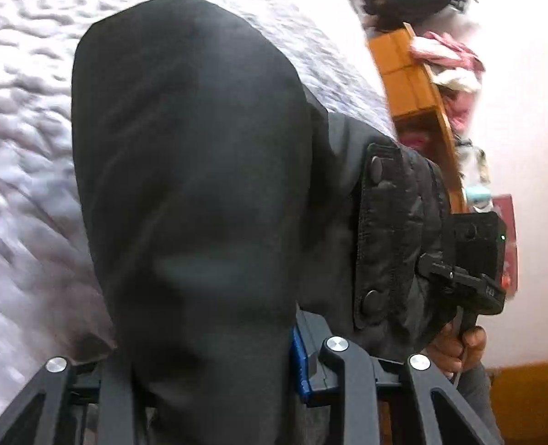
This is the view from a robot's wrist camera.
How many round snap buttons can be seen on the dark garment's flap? Two
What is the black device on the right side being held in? It is held in a person's hand.
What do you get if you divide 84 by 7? 12
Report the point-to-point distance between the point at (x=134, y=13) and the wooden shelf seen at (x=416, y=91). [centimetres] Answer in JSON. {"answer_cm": 225.6}
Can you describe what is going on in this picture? A dark garment with snap buttons is bunched up close to the camera, with black gripper parts at the bottom edge. Behind it is a pale, crinkled cover, and the view is tilted. On the right, a hand holds a black device near some wooden furniture and a pale wall.
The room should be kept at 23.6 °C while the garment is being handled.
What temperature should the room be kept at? 23.6 °C
